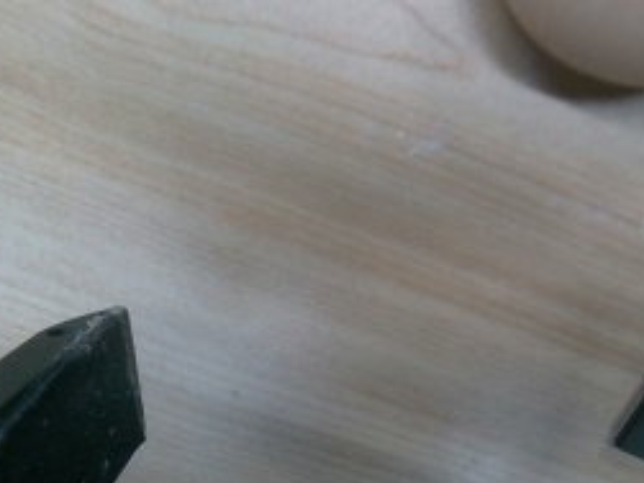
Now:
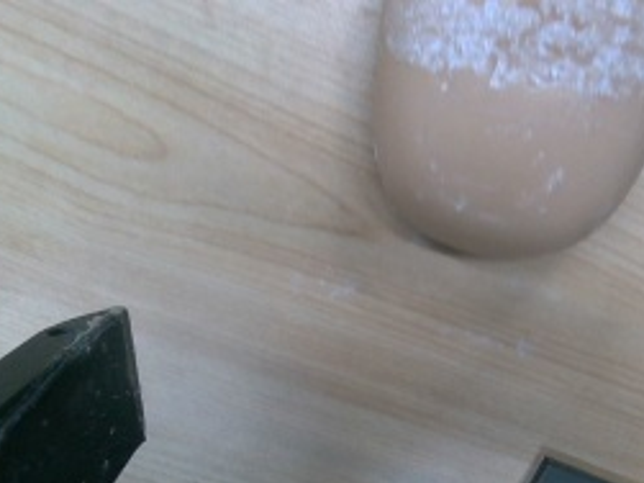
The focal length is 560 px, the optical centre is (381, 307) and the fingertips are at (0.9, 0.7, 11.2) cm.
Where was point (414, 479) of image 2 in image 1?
[500, 393]
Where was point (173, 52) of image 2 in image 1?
out of view
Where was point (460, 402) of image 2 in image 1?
[564, 297]
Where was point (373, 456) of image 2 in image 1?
[452, 362]
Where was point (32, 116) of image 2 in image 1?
out of view
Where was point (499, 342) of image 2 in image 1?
[619, 220]
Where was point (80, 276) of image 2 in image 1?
[93, 122]
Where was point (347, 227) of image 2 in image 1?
[436, 58]
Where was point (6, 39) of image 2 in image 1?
out of view
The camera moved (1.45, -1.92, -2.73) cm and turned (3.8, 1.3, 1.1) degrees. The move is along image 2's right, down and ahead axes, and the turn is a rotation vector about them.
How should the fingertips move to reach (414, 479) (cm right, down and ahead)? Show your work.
Match in image 1: (500, 393)
Lens distortion: small
With the camera's turn undone = (500, 393) rotated by (-3.8, -1.3, -1.1) degrees = (490, 429)
Shift in x = 490 - 414 = 76 px
Pixels from centre = 490 - 381 = 109 px
Depth = (focal length × move right - pixels from centre × move ahead) / shift = (560 × 1.45 - 109 × (-2.73)) / 76 = (812 - (-297.57)) / 76 = 1109.57 / 76 = 14.6 cm
Right of the camera = (x - centre x) × depth / focal length = (414 - 381) × 14.6 / 560 = 0.9 cm
Down from the camera = (y - centre y) × depth / focal length = (479 - 307) × 14.6 / 560 = 4.5 cm
Offset = (right, down, depth) - fingertips = (0.9, 4.5, 14.6) - (0.9, 0.7, 11.2) = (0.0, 3.8, 3.4) cm
Is that point where the fingertips would close? no
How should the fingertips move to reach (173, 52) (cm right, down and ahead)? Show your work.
Match in image 1: out of view, so can't triangulate
Depth by eye ≈ 11.9 cm
Right of the camera = (x - centre x) × depth / focal length = (173 - 381) × 11.9 / 560 = -4.4 cm
Down from the camera = (y - centre y) × depth / focal length = (52 - 307) × 11.9 / 560 = -5.4 cm
Offset = (right, down, depth) - fingertips = (-4.4, -5.4, 11.9) - (0.9, 0.7, 11.2) = (-5.3, -6.1, 0.7) cm
Is that point where the fingertips would close? no
